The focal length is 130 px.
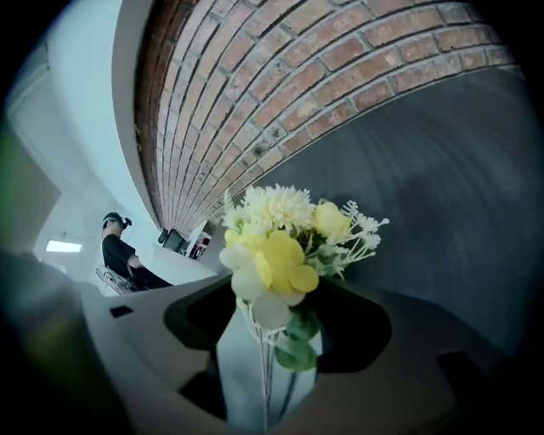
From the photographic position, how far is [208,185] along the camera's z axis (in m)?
0.70

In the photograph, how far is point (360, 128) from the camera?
21.8cm

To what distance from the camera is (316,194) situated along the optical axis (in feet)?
0.73

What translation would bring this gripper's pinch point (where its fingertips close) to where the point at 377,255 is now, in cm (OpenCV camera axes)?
(12.1, -0.9, 0.6)

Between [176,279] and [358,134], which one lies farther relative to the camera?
[176,279]

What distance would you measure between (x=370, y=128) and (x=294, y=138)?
22.0 centimetres

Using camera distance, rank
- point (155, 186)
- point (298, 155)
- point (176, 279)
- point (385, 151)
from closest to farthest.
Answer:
point (385, 151) → point (176, 279) → point (298, 155) → point (155, 186)

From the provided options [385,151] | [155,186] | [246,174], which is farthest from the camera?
[155,186]

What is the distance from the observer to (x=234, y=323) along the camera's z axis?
187mm

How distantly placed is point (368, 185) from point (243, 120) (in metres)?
0.39

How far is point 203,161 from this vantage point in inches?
21.44

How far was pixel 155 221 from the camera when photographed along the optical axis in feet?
6.38

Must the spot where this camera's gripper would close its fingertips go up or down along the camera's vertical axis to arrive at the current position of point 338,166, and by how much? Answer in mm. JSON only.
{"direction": "up", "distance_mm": 141}

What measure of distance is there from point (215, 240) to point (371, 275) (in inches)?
22.78

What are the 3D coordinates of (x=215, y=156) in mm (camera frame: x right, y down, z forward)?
(-246, -251, 506)

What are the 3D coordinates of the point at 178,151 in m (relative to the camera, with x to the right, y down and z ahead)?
(-0.468, -0.315, 0.524)

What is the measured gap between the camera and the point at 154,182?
2.891ft

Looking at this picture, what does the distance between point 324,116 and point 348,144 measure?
0.13 meters

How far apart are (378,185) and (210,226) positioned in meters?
1.34

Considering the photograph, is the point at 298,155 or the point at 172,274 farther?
the point at 298,155

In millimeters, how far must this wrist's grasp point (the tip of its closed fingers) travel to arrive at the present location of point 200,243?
1305

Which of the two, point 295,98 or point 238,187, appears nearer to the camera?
point 295,98

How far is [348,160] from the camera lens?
203 millimetres

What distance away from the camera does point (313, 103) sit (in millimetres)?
261

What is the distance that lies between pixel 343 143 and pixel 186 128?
1.857ft

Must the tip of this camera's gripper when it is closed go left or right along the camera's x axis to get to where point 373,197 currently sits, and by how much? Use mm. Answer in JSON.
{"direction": "right", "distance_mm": 135}

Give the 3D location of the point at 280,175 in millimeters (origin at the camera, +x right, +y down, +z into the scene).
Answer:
(26, -124, 399)
